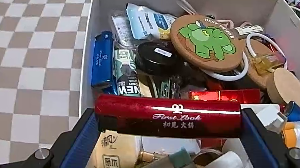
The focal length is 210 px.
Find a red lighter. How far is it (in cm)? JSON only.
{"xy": [155, 112], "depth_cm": 11.1}
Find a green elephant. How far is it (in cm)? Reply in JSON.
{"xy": [206, 40], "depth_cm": 25.2}
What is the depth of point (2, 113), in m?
0.202
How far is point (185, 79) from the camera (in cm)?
23.5
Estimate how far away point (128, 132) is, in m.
0.110
